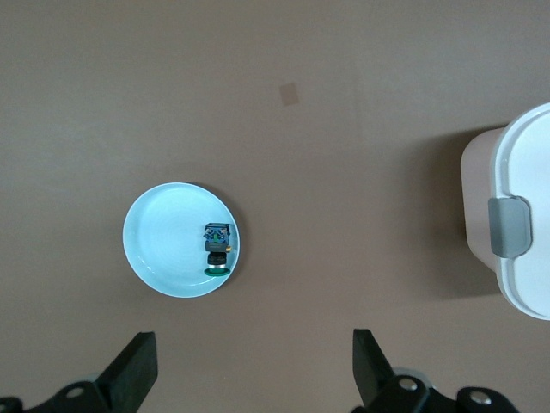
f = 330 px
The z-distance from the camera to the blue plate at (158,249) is 0.53 m.
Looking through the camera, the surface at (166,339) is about 0.57 m away.
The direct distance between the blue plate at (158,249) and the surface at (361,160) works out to 0.35 m.
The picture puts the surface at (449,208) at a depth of 0.50 m.
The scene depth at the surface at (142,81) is 0.49 m.
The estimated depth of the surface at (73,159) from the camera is 0.52 m.
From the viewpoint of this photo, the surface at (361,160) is 0.49 m away.
